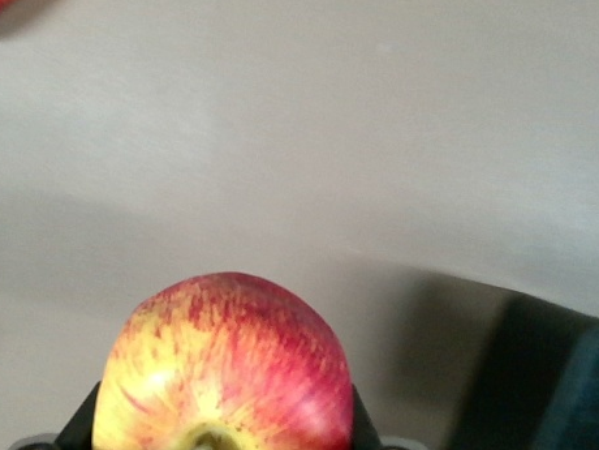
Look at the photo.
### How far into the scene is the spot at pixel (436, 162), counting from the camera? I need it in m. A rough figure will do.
0.32 metres

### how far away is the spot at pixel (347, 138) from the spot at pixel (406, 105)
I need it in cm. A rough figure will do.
4 centimetres

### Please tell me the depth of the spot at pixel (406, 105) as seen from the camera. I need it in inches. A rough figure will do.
13 inches

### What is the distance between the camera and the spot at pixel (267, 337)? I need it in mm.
117 millimetres

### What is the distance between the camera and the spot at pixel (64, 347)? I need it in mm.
330 millimetres

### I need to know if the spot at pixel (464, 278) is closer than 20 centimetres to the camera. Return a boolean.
false

